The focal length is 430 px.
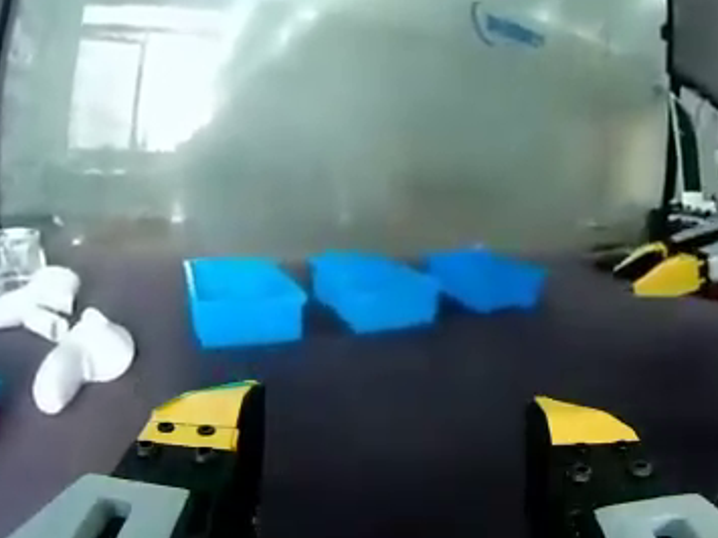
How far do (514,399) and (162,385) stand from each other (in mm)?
299

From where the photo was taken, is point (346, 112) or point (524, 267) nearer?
point (524, 267)

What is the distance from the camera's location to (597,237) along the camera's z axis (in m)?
1.145

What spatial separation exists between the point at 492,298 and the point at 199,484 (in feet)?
1.694

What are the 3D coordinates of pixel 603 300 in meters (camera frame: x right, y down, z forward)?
(0.386, 0.060, 0.604)

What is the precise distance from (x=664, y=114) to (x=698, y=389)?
1340 mm

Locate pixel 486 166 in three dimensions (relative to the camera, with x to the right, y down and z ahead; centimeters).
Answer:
(28.3, -22.5, 90.4)

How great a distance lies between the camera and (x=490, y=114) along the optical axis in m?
0.872

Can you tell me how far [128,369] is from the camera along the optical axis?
0.343 m

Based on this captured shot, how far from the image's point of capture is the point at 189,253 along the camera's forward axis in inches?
27.81

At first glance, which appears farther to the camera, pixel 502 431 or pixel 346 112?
pixel 346 112

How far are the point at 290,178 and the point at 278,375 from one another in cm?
44.7

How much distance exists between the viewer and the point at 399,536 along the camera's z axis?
201mm

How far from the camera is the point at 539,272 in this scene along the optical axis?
562mm

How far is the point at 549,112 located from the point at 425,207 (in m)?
0.429

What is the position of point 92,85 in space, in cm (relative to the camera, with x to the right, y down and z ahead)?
(-44.8, -27.7, 55.6)

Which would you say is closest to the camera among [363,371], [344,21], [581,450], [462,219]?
[581,450]

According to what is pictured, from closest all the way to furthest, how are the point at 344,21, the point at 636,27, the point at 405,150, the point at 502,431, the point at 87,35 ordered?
the point at 502,431 < the point at 87,35 < the point at 344,21 < the point at 405,150 < the point at 636,27

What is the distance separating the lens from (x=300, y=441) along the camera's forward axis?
11.15 inches

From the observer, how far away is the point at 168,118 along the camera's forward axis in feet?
2.055

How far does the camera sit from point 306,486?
0.239 m

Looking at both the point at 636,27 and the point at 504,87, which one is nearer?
the point at 504,87

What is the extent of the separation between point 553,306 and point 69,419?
0.597 metres
